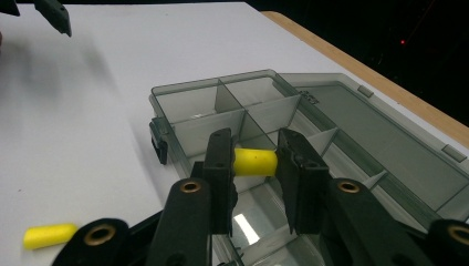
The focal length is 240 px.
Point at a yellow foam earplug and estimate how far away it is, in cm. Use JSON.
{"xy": [44, 235], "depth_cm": 13.7}
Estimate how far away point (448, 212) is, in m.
0.205
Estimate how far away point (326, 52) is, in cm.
46.5
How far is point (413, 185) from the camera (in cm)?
22.0
